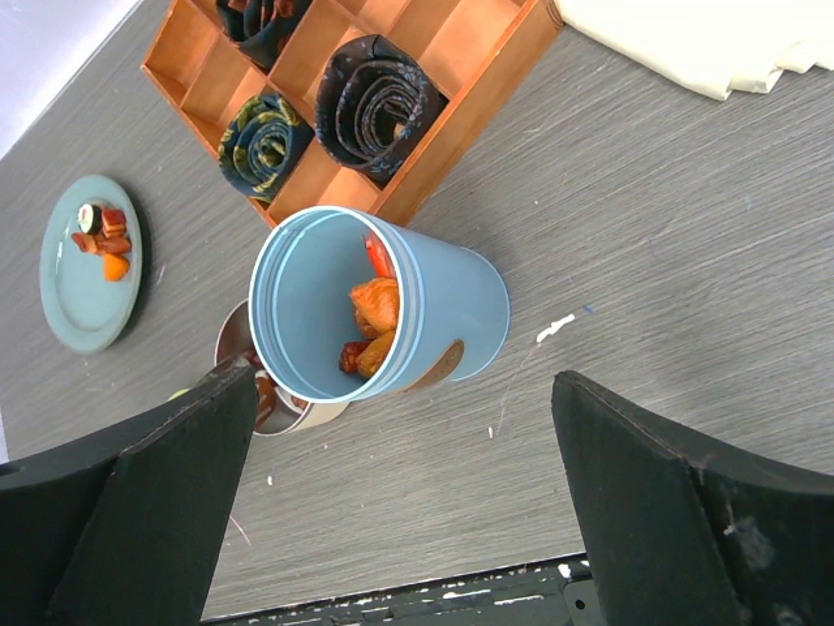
Question: Which lies nearer to the arm's fingertips, the light-blue cylinder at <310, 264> or the cream cloth at <717, 46>? Answer in a sentence.
Answer: From the fingertips, the nearer of the light-blue cylinder and the cream cloth at <717, 46> is the light-blue cylinder.

